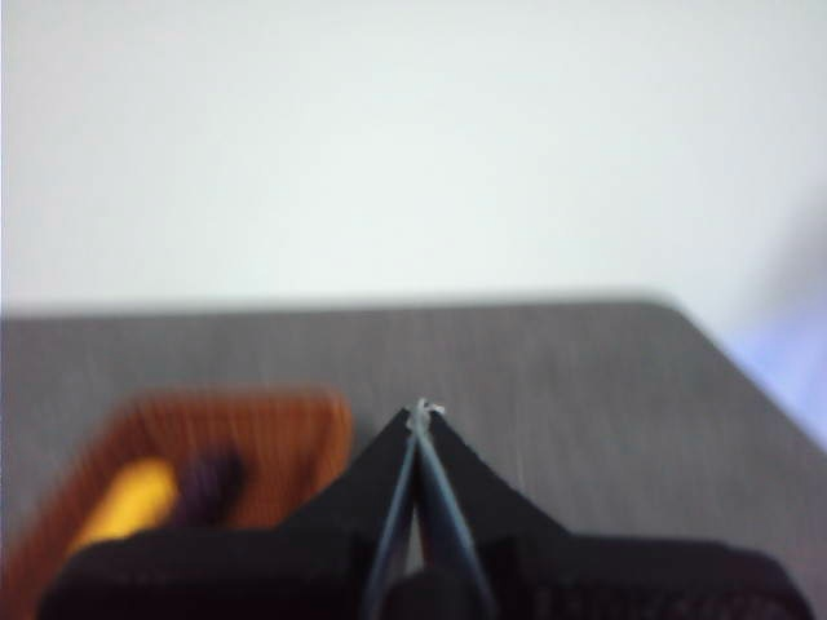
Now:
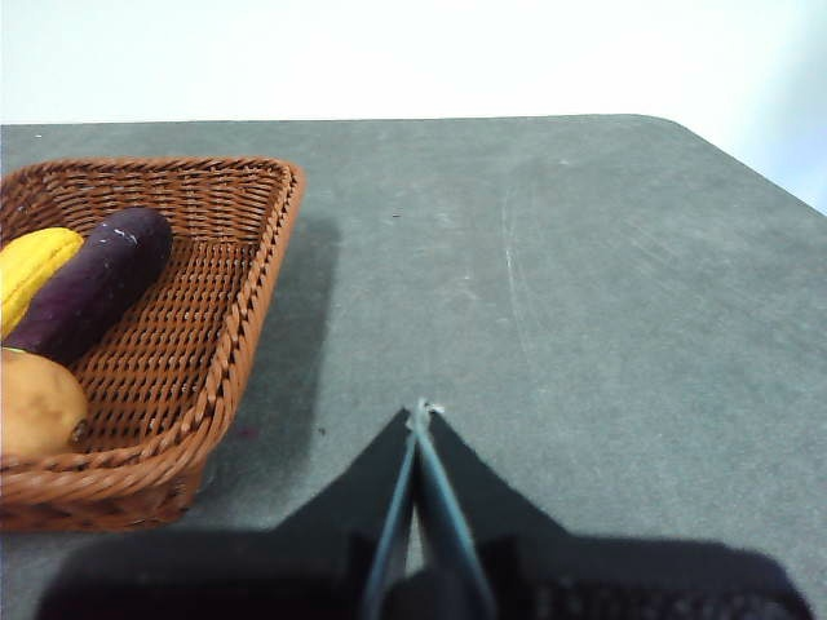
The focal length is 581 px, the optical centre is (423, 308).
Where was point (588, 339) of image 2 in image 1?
hidden
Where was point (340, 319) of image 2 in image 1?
hidden
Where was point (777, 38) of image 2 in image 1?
[772, 226]
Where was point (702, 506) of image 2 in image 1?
out of view
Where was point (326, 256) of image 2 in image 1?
hidden
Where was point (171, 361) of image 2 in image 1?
hidden
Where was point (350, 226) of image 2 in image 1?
hidden
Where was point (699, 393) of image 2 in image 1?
out of view
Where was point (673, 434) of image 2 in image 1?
out of view
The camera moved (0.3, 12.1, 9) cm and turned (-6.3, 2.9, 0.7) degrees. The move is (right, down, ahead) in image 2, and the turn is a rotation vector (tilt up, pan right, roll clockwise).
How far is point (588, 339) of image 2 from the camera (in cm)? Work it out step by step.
Match in image 1: hidden, so can't triangulate
Depth: about 36.0 cm
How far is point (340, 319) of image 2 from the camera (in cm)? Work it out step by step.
Match in image 1: hidden, so can't triangulate
Depth: about 37.2 cm
